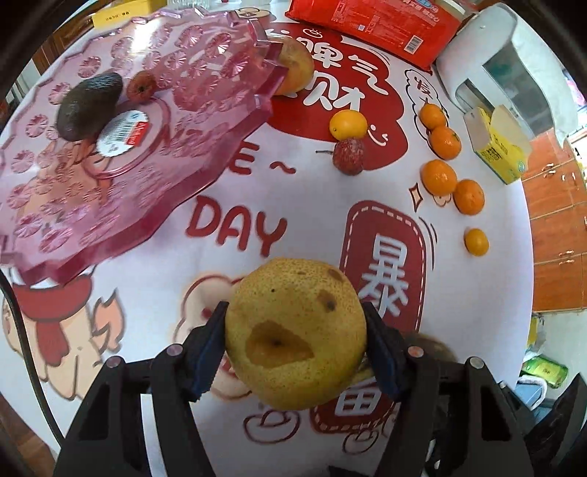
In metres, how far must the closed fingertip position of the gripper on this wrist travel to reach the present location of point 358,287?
0.07

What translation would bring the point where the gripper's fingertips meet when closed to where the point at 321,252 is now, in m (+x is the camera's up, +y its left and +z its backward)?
(0.032, -0.022, -0.038)

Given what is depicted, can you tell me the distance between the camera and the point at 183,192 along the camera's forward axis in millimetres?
85

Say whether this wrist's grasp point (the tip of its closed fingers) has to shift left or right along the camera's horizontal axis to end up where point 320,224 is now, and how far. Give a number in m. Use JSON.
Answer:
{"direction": "right", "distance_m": 0.022}

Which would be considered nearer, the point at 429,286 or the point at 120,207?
the point at 120,207

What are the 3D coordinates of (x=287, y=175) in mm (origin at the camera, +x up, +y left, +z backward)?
(59, 4, -173)

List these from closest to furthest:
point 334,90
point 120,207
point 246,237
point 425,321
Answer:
point 120,207 → point 246,237 → point 425,321 → point 334,90

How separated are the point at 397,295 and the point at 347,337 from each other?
0.399 feet

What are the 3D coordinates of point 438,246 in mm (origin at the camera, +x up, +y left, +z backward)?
(3, -154, -202)

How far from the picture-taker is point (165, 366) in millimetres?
63

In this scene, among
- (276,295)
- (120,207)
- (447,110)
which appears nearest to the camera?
(276,295)

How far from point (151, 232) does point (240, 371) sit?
70 mm

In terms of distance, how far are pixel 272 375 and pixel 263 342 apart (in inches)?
0.56

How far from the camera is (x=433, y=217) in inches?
8.13

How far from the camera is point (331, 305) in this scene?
82 mm

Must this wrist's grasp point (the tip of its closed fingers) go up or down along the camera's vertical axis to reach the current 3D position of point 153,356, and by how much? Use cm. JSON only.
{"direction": "down", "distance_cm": 4.2}

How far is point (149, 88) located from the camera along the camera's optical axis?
0.446 ft

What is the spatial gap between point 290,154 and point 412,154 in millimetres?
148

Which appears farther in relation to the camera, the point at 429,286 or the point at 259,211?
the point at 429,286

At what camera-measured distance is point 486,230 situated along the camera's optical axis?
236 mm

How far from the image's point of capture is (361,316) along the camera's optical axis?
90 millimetres

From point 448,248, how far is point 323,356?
20.9 cm

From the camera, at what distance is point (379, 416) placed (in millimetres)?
157

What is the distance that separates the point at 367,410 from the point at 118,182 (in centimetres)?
28.6

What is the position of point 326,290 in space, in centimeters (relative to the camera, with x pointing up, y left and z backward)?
(-1.6, -1.3, -8.5)

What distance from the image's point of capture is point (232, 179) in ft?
0.53

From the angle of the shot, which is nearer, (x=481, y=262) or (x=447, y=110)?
(x=481, y=262)
